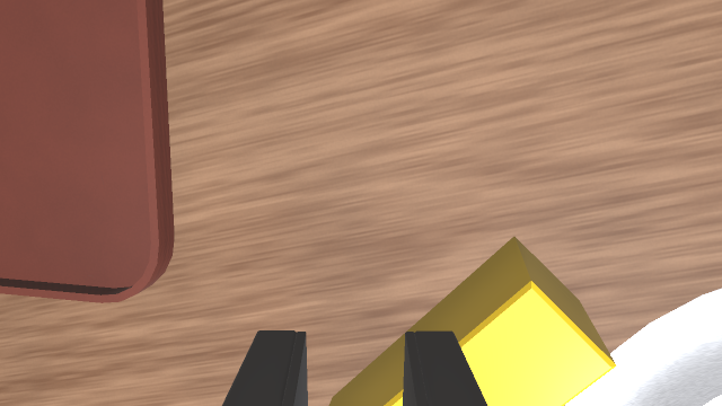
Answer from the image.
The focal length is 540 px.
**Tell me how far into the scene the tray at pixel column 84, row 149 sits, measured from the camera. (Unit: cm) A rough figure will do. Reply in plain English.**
The estimated depth of the tray at pixel column 84, row 149 from the camera is 20 centimeters.

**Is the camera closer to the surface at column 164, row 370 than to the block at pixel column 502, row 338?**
nope

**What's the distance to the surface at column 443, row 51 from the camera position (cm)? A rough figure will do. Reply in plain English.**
From the viewpoint of this photo, the surface at column 443, row 51 is 17 centimeters away.

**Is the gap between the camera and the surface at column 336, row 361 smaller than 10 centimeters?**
nope

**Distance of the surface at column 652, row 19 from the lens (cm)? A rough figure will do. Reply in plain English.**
In camera coordinates, the surface at column 652, row 19 has a depth of 16 centimeters.

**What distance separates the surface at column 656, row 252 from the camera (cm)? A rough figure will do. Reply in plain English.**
Judging by eye, the surface at column 656, row 252 is 17 centimeters from the camera.

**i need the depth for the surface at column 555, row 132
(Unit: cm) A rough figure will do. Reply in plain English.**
The camera is separated from the surface at column 555, row 132 by 17 centimeters.

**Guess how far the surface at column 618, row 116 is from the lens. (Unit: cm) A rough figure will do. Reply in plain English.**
Seen from the camera, the surface at column 618, row 116 lies at a depth of 17 centimeters.

